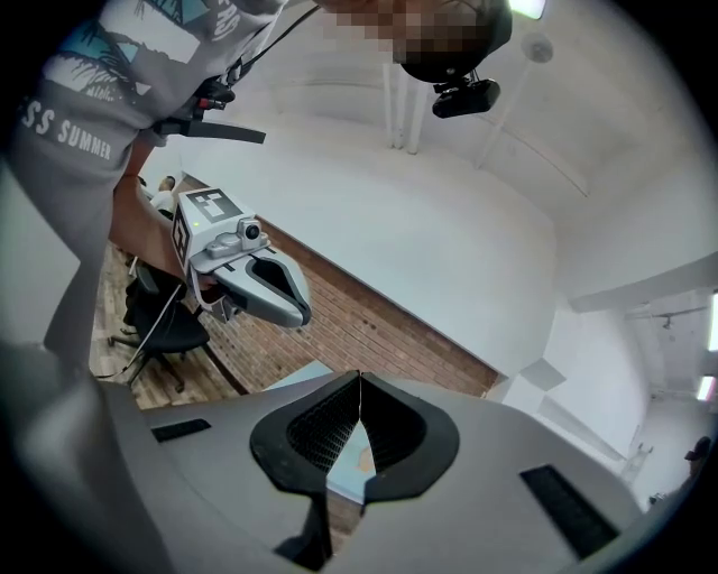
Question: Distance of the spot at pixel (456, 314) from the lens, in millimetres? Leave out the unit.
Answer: 1047

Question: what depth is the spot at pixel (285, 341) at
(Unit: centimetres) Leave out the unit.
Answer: 126.2

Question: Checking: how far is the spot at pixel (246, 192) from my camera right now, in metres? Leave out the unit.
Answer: 1.474

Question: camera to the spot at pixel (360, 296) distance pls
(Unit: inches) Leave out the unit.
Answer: 50.4

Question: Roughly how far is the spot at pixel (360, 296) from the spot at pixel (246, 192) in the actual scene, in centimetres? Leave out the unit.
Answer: 165.6

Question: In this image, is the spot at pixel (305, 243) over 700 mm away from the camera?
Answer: Yep

